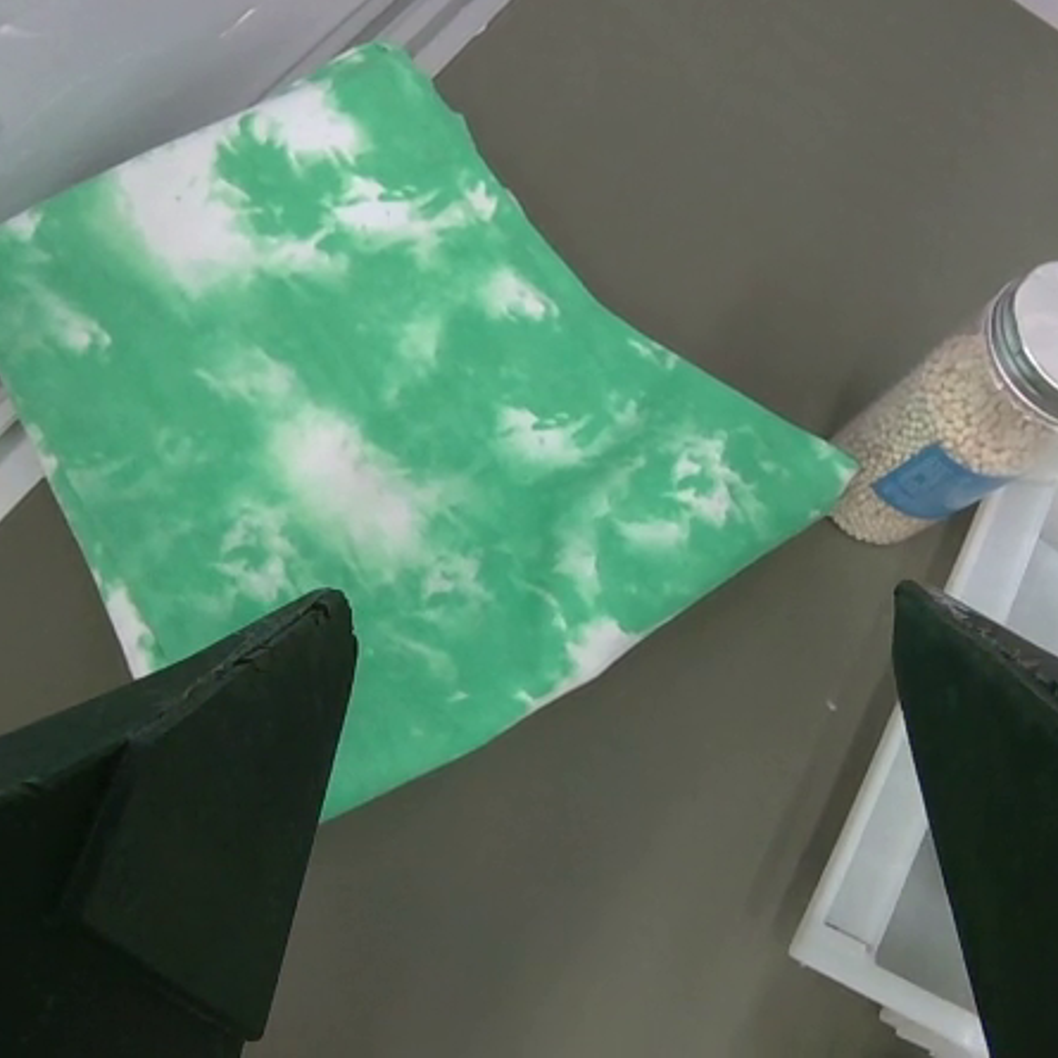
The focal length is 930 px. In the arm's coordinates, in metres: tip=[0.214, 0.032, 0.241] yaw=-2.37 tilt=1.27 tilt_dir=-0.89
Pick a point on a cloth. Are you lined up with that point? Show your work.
Cloth: pixel (364, 391)
Going straight down, the gripper lands at: (473, 749)
Offset right in the picture ≈ -0.050 m
Offset up in the picture ≈ 0.134 m
Picture right, in the arm's axes = (cos(yaw), sin(yaw)) = (cos(-2.37), sin(-2.37)) = (-0.717, -0.697)
Picture up, in the arm's axes = (-sin(yaw), cos(yaw)) = (0.697, -0.717)
Move = offset right × picture right + offset up × picture up = -0.050 × (-0.717, -0.697) + 0.134 × (0.697, -0.717) = (0.129, -0.061) m
Goal = tip + move = (0.214, 0.032) + (0.129, -0.061) = (0.343, -0.029) m
Distance to move = √(0.129² + (-0.061)²) = 0.143 m
Lined up (within 0.02 m)? 0.143 ≥ 0.02, so no
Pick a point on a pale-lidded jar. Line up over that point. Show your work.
Pale-lidded jar: pixel (997, 405)
Going straight down, the gripper lands at: (473, 749)
Offset right in the picture ≈ 0.160 m
Offset up in the picture ≈ 0.105 m
Picture right, in the arm's axes = (cos(yaw), sin(yaw)) = (cos(-2.37), sin(-2.37)) = (-0.717, -0.697)
Picture up, in the arm's axes = (-sin(yaw), cos(yaw)) = (0.697, -0.717)
Move = offset right × picture right + offset up × picture up = 0.160 × (-0.717, -0.697) + 0.105 × (0.697, -0.717) = (-0.042, -0.187) m
Goal = tip + move = (0.214, 0.032) + (-0.042, -0.187) = (0.172, -0.155) m
Distance to move = √((-0.042)² + (-0.187)²) = 0.192 m
Lined up before the move (within 0.02 m)? 0.192 ≥ 0.02, so no
